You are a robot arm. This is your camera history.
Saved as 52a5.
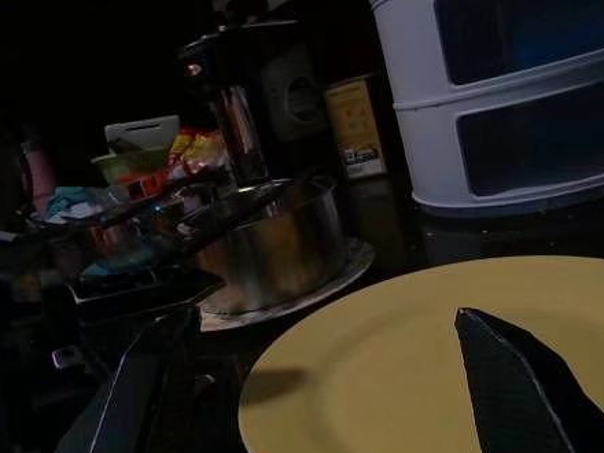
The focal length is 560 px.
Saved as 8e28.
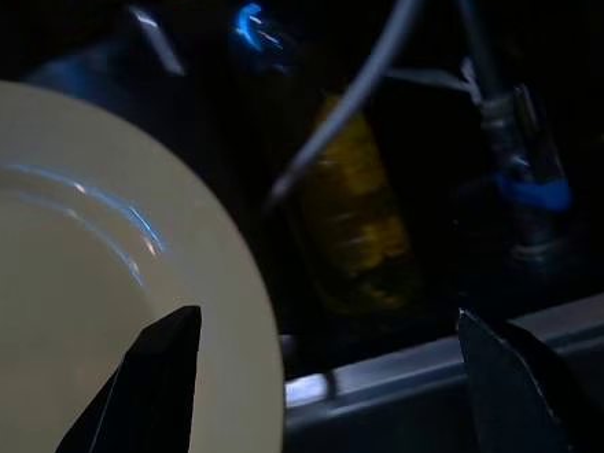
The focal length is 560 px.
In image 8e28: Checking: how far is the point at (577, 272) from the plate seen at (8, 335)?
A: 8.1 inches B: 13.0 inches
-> B
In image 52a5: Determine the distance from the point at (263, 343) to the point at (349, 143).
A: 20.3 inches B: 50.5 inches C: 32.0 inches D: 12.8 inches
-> A
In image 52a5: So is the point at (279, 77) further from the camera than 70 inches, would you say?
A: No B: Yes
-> A
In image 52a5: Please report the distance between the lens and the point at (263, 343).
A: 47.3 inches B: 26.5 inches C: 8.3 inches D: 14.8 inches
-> D
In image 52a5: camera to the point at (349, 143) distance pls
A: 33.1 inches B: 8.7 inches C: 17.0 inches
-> A
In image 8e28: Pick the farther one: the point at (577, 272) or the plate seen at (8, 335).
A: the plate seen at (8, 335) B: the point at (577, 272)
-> B
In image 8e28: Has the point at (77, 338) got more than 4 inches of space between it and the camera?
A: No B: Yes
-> B
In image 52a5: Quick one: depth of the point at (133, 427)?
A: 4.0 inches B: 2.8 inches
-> B
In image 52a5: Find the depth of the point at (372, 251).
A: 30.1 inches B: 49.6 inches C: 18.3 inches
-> C
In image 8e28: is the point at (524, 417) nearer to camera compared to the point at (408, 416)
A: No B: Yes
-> B
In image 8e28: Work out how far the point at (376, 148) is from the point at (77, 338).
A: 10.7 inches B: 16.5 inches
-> A
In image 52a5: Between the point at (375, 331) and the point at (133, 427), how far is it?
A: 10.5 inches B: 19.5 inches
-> A
